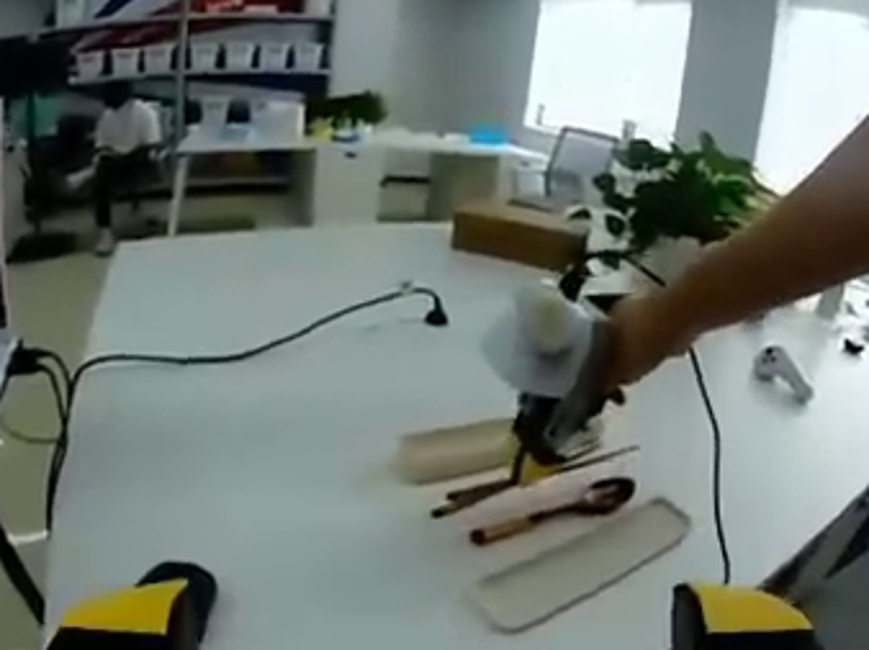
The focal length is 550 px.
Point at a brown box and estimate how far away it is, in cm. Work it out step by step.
Pixel: (523, 235)
Endpoints: (454, 222), (585, 248)
Size in the image = sqrt((585 - 454)^2 + (248 - 222)^2) = 134 px
True size ≈ 30.4 cm
Distance from the camera = focal length * true size / size in the image = 550 * 30.4 / 134 = 124.8 cm
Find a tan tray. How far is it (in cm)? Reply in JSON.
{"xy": [569, 574], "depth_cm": 42.8}
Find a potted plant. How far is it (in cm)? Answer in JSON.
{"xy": [672, 201], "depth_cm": 117.1}
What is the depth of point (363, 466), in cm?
53.0
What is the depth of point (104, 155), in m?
2.89
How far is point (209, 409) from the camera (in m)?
0.57
